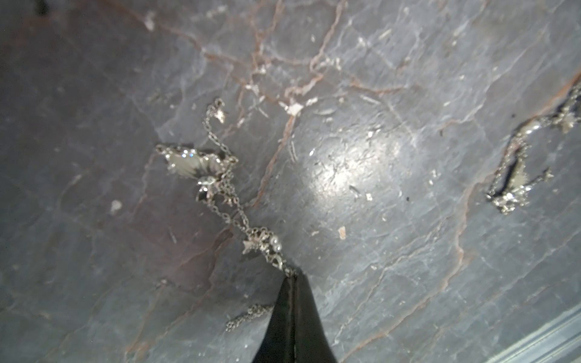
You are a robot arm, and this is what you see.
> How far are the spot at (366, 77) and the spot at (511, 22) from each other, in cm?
I get 6.0 cm.
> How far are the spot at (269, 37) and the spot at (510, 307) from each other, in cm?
I get 20.3 cm.
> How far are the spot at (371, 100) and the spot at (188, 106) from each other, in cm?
I get 6.5 cm.
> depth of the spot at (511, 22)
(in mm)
Close to 77 mm.
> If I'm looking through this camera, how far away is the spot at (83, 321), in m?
Close to 0.084 m.
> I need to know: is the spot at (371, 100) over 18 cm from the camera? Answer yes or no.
No.
